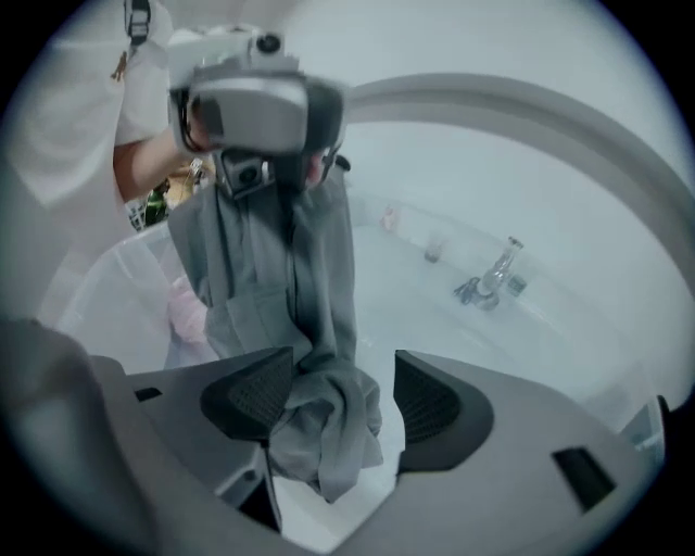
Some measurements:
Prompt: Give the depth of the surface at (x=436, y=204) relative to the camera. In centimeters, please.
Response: Close to 65.4 centimeters.

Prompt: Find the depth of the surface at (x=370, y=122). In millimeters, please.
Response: 713 millimeters.

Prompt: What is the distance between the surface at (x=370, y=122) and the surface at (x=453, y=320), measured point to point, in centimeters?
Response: Around 104.5 centimeters, point to point.

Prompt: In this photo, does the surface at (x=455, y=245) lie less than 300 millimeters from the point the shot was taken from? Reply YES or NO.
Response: NO.

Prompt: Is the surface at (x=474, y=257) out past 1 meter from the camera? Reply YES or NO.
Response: NO.

